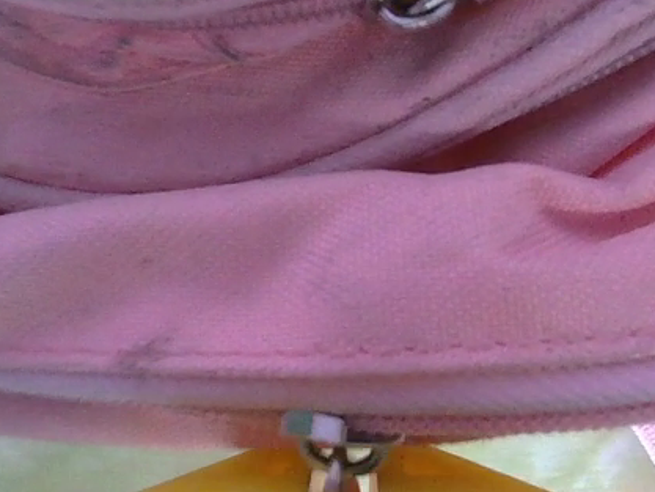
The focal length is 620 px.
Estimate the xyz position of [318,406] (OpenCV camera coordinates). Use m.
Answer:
(-0.001, 0.021, 0.080)

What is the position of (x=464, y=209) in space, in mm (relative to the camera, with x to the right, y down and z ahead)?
(18, -5, 82)

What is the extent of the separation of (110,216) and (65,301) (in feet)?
0.043

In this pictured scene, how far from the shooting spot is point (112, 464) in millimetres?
152

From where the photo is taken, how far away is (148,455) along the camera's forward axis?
153 mm

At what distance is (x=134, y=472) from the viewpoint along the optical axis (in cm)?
15.2

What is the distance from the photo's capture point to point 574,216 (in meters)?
0.084

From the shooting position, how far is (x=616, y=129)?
0.316 ft

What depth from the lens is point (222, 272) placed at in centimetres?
8.3

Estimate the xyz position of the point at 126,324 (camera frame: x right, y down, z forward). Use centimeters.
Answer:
(-2.7, 1.1, 8.4)

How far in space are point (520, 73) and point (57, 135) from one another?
0.080 m

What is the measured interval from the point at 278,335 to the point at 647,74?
7.0 centimetres

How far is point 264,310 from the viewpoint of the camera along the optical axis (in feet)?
0.264

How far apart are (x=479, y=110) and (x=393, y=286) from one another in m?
0.035

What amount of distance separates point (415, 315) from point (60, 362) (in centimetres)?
4.9

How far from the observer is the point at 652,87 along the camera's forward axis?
0.095 metres

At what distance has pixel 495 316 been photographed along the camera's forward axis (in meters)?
0.077
